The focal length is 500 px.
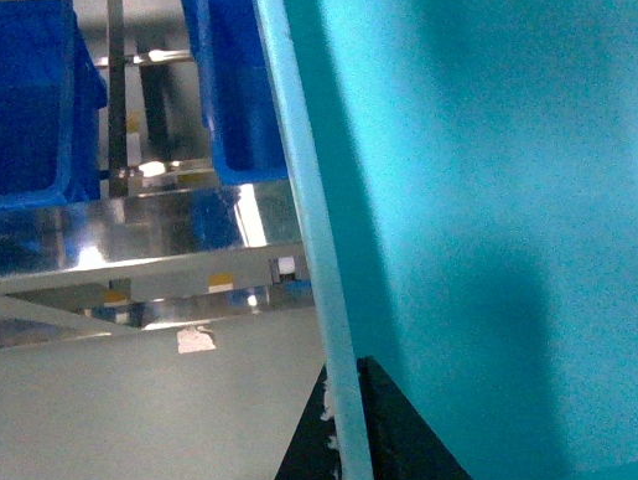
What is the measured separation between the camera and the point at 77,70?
0.61m

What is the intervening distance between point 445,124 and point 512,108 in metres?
0.03

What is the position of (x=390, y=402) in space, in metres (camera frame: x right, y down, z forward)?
(0.012, 0.026, 0.081)

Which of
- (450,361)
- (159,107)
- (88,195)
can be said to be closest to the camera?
(450,361)

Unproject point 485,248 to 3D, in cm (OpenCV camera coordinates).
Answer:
(5.5, 0.3, 16.9)

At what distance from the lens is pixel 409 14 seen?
176 mm

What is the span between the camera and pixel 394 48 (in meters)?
0.17

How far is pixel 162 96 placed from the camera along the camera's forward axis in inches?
35.30

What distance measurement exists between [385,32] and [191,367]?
0.75 metres

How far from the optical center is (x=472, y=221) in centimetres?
17.0

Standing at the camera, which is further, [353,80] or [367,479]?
[353,80]

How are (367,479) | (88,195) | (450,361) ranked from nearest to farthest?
(367,479), (450,361), (88,195)

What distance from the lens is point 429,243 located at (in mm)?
167

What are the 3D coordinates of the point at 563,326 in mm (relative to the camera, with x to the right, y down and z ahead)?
(81, 29, 169)

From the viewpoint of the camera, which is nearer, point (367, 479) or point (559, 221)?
point (367, 479)

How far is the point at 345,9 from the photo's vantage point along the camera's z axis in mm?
173

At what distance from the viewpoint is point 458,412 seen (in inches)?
6.30

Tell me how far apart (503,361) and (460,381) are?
1.6cm

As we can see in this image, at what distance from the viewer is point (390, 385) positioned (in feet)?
0.28

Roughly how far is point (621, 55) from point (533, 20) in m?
0.03

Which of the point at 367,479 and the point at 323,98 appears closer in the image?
the point at 367,479

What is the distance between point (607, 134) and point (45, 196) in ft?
1.66

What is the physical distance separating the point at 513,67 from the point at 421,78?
34mm
